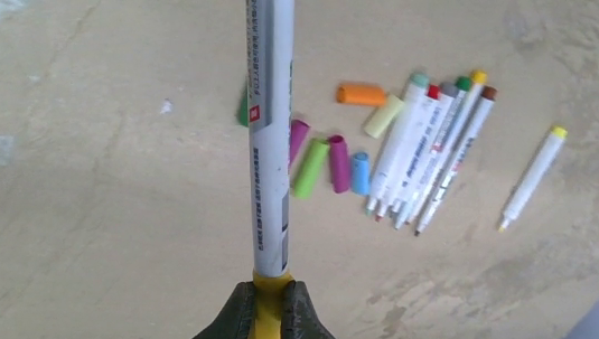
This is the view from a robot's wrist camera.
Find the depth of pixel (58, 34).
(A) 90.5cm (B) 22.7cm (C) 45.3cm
(B)
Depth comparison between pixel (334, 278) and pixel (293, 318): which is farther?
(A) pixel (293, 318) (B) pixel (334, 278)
(B)
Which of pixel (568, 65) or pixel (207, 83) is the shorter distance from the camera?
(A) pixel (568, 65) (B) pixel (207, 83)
(B)
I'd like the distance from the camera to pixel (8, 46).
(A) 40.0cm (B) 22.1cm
(B)
